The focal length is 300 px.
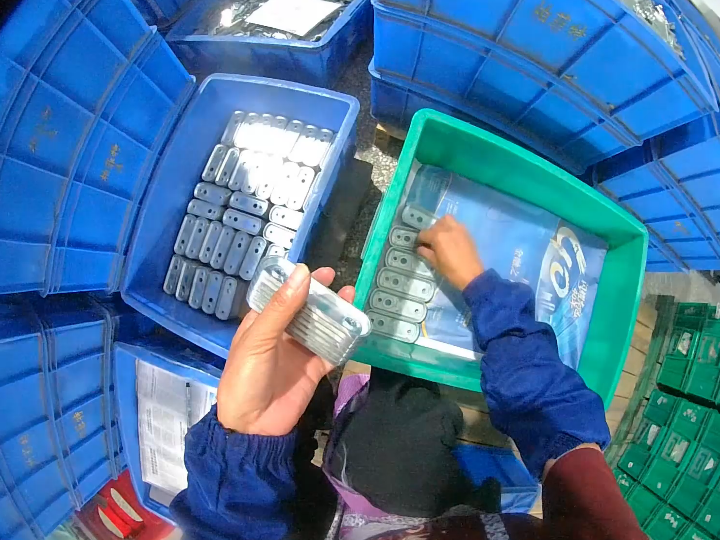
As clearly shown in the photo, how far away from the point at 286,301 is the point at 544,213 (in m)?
0.503

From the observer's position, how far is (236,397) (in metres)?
0.168

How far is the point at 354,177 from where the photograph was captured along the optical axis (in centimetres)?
66.7

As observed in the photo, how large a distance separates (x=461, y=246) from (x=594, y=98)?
0.348 m

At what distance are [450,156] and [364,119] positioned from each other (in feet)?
1.567

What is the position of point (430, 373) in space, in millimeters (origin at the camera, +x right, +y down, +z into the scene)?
(87, 129, 350)

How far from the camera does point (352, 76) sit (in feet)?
2.653

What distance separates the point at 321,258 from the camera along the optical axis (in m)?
0.698

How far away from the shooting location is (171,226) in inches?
24.09

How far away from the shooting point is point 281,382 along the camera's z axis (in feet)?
0.643

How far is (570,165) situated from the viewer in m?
0.509

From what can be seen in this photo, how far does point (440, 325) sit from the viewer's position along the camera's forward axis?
1.633ft

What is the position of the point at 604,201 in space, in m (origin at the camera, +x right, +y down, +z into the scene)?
(0.379, -0.116, 0.346)

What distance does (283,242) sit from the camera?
0.611 metres

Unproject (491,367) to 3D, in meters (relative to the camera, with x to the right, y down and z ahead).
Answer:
(0.164, 0.123, 0.337)
